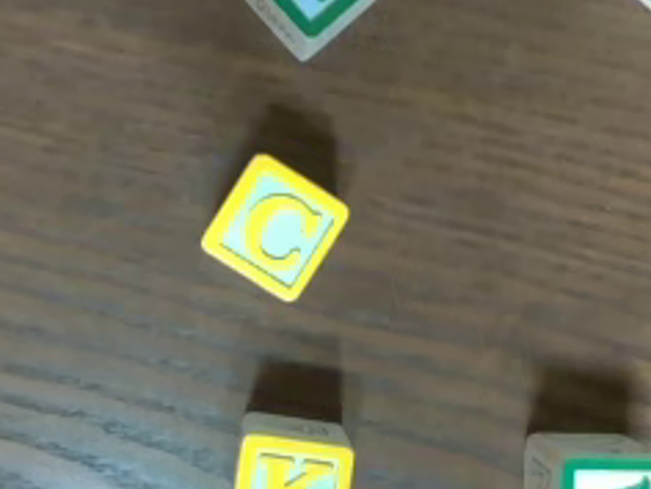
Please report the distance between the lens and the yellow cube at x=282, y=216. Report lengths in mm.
235 mm.
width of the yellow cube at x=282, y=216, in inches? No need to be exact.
1 in.
